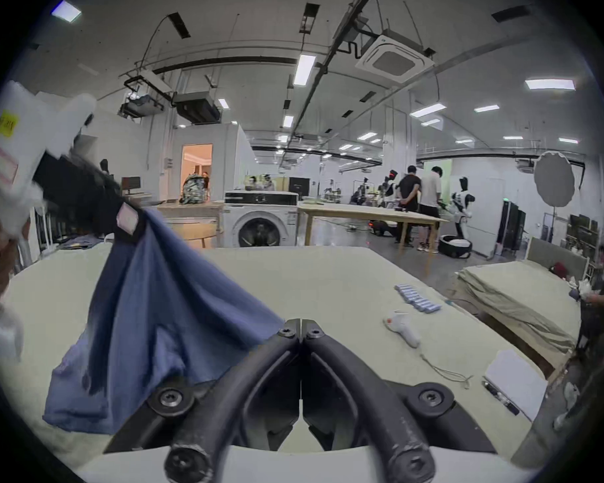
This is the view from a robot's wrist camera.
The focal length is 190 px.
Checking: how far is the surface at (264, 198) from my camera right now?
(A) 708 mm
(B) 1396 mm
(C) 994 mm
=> (B)
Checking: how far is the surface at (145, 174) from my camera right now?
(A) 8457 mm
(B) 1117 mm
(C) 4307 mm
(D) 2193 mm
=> (C)
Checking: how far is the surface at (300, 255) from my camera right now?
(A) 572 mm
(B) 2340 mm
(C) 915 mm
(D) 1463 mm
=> (C)
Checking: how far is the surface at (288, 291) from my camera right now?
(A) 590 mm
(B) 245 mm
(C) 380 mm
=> (A)
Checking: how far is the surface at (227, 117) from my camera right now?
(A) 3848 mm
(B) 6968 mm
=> (B)
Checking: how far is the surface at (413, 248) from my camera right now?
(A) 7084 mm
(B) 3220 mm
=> (B)
